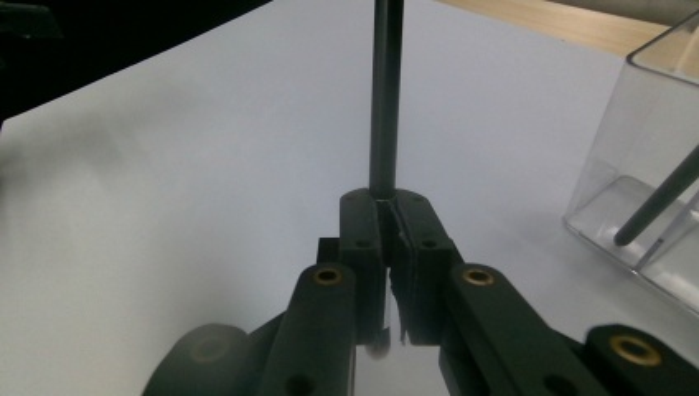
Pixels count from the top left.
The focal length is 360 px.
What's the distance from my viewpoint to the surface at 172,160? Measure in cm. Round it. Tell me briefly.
Seen from the camera, the surface at 172,160 lies at a depth of 32 centimeters.
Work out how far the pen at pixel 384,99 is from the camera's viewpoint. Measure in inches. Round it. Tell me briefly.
The distance between the lens and the pen at pixel 384,99 is 3 inches.
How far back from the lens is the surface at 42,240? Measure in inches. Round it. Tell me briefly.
The surface at 42,240 lies at roughly 11 inches from the camera.
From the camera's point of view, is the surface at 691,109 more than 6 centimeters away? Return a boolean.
true
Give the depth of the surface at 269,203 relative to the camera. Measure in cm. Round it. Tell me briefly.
In this image, the depth of the surface at 269,203 is roughly 26 centimeters.
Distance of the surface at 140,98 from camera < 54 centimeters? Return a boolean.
true
